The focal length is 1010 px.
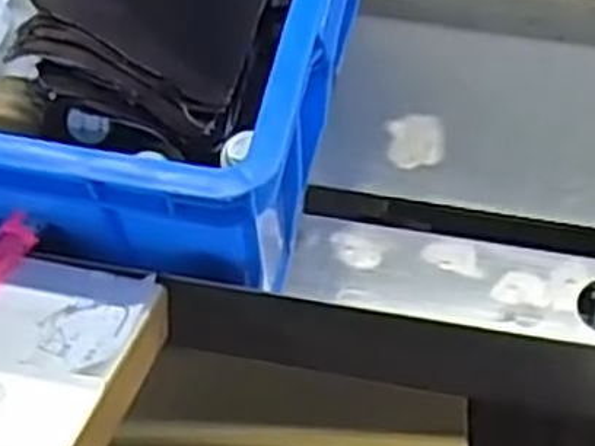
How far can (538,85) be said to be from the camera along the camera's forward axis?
728 millimetres

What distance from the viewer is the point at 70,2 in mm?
612

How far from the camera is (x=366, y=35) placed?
747mm

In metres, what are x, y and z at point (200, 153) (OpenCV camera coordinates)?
(-0.058, -0.041, 0.601)

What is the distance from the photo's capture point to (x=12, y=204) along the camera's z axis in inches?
22.40

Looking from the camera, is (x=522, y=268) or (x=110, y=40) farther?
(x=522, y=268)

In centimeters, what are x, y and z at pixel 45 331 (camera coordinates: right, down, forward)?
(-12.5, 5.4, 49.8)

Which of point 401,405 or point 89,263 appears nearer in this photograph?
point 89,263

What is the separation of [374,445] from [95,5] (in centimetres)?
44.9

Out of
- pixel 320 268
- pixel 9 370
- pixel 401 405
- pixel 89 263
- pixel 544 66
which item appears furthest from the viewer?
pixel 401 405

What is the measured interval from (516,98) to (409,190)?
106mm

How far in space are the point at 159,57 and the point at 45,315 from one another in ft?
0.61

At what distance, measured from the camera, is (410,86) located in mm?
733

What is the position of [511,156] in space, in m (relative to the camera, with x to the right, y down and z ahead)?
(0.150, -0.047, 0.709)

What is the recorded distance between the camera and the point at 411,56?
2.431ft

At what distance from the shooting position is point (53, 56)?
0.58 metres

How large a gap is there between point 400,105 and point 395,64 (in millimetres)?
33

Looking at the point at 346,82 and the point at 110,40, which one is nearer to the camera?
the point at 110,40

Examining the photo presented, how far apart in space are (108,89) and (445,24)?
0.29 meters

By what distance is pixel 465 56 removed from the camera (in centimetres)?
74.1

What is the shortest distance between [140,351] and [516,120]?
1.136ft

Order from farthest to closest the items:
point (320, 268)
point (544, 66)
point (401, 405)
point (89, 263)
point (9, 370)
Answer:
point (401, 405) > point (544, 66) > point (320, 268) > point (89, 263) > point (9, 370)

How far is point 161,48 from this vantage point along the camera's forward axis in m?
0.62
